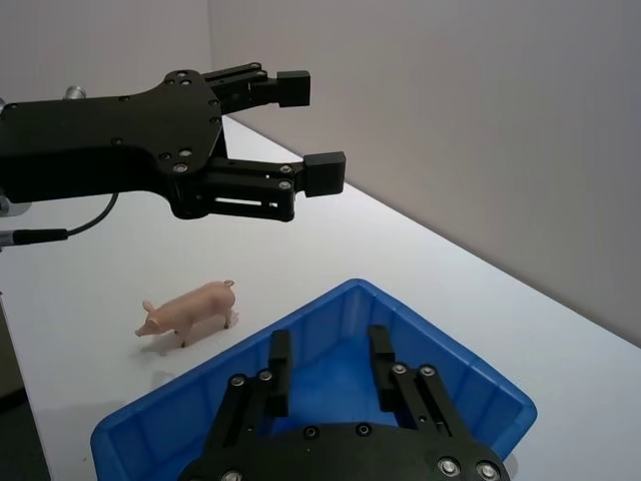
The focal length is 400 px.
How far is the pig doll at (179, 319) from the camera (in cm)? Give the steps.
Actual span ≈ 9.1 cm
Edges: (135, 332), (235, 303)
Apparent span = √((235 − 135)² + (332 − 303)²) = 104 px
Depth = focal length × actual span ÷ apparent span = 400 × 9.1 ÷ 104 = 35.0 cm
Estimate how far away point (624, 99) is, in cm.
35.9
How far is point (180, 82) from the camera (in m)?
0.196
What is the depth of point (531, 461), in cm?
30.7
